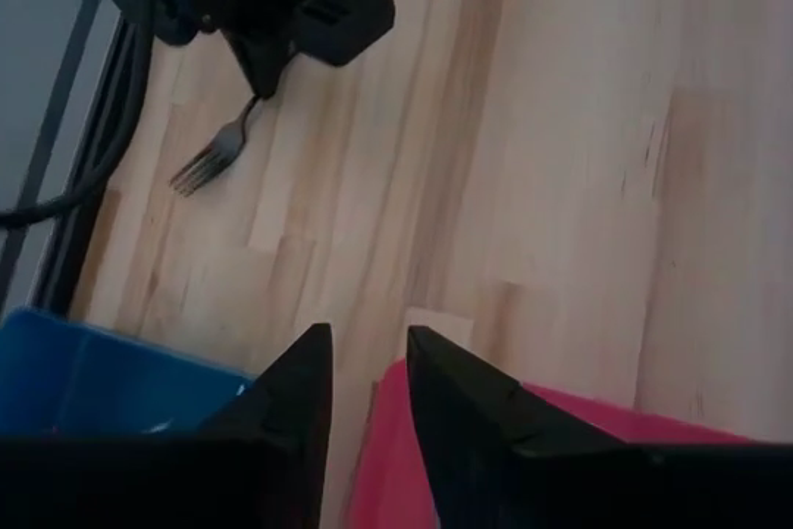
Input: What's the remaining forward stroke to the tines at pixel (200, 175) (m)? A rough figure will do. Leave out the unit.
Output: 0.26
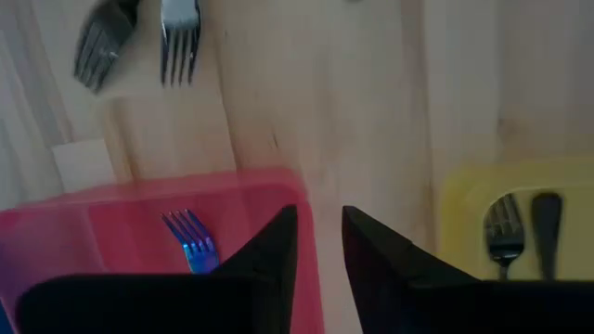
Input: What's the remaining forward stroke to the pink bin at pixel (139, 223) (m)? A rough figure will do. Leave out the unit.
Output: 0.11
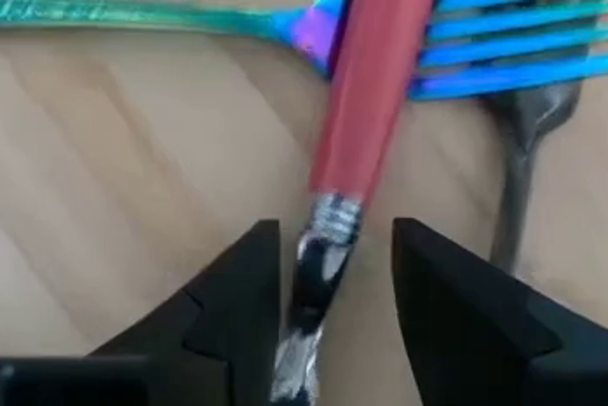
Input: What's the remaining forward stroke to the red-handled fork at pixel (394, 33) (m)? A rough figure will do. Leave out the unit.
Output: 0.02
